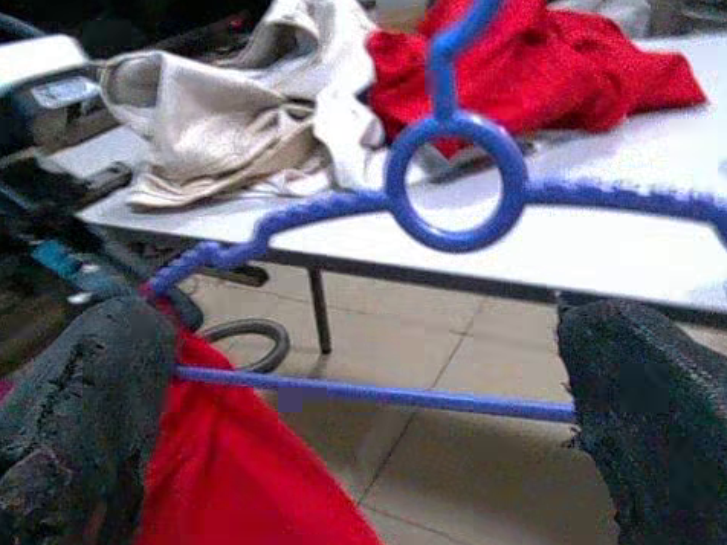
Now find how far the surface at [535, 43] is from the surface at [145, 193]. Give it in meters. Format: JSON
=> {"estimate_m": 0.42}
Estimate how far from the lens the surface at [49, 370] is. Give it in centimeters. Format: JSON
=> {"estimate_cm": 7}
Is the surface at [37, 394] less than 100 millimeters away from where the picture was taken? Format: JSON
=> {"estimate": true}
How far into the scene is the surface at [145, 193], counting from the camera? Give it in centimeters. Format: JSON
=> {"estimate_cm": 62}
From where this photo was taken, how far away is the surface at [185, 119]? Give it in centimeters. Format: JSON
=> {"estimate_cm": 62}
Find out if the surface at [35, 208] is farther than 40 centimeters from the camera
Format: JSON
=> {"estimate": false}
